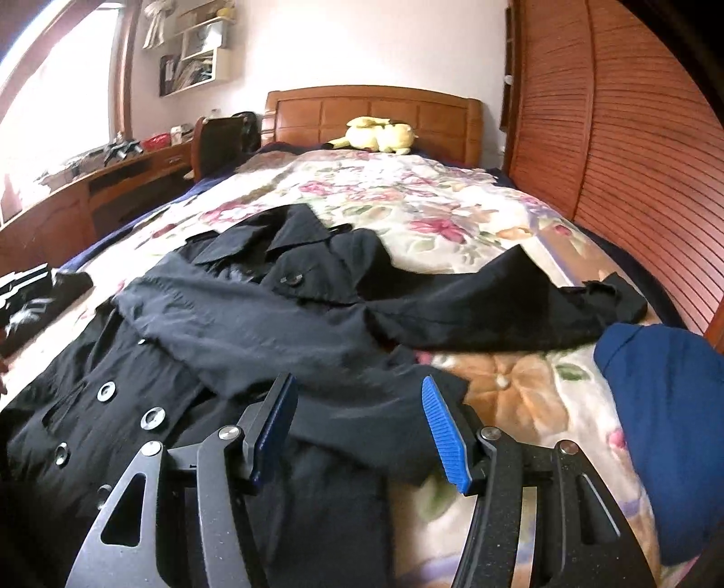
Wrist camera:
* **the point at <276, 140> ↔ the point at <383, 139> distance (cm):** 73.6
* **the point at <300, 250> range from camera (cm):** 39.9
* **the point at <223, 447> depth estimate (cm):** 6.5
